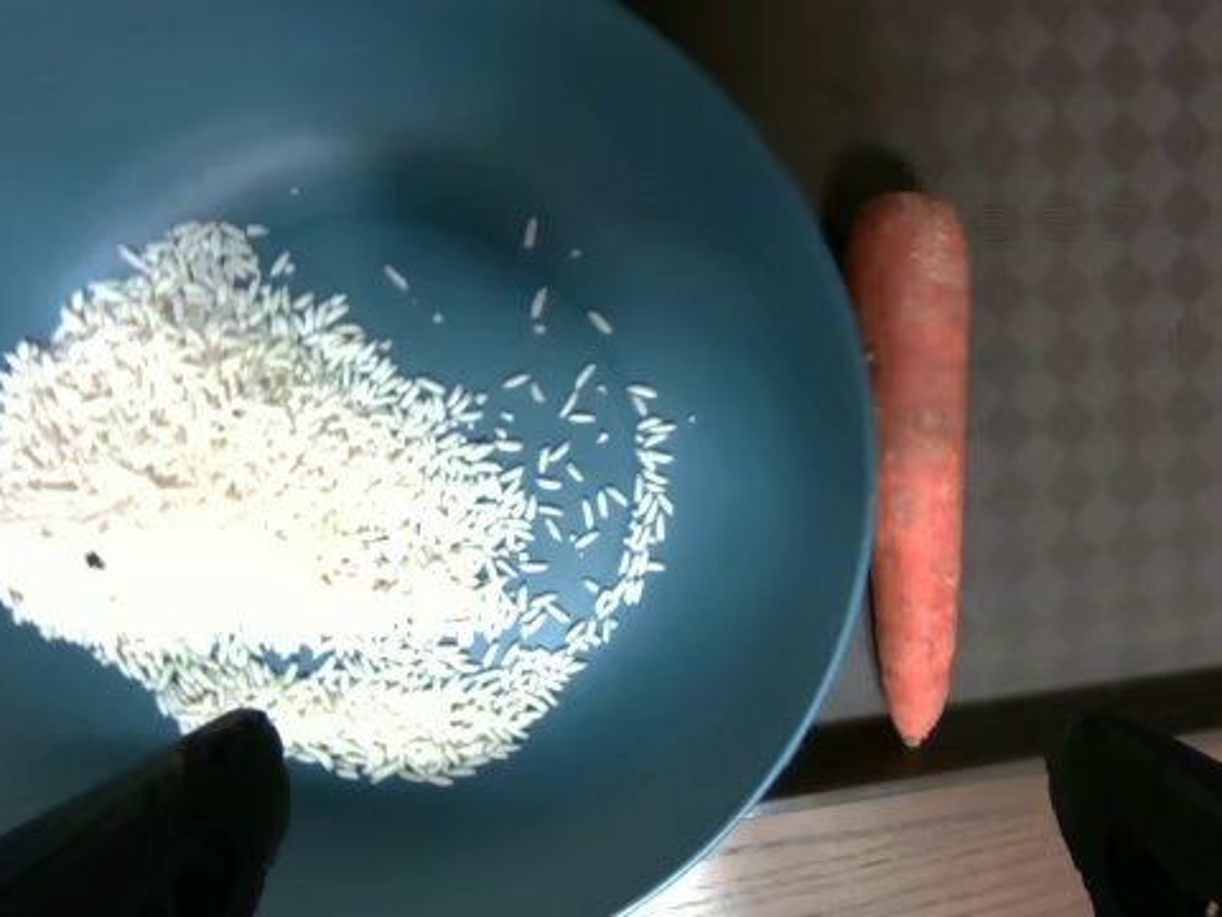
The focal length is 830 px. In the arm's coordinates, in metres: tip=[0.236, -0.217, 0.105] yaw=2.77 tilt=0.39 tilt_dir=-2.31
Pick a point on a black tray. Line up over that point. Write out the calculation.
Black tray: pixel (1185, 151)
Spot straight below the gripper: (593, 559)
Offset right in the image ~ 0.152 m
Offset up in the image ~ 0.104 m
Image right, in the arm's axes = (cos(yaw), sin(yaw)) = (cos(2.77), sin(2.77)) = (-0.932, 0.363)
Image up, in the arm's axes = (-sin(yaw), cos(yaw)) = (-0.363, -0.932)
Move = offset right * image right + offset up * image up = 0.152 * (-0.932, 0.363) + 0.104 * (-0.363, -0.932) = (-0.179, -0.042) m
New position = tip + move = (0.236, -0.217) + (-0.179, -0.042) = (0.057, -0.259) m
Length of the move = sqrt((-0.179)**2 + (-0.042)**2) = 0.184 m
Lined up before moving (within 0.02 m)? 0.184 >= 0.02, so no
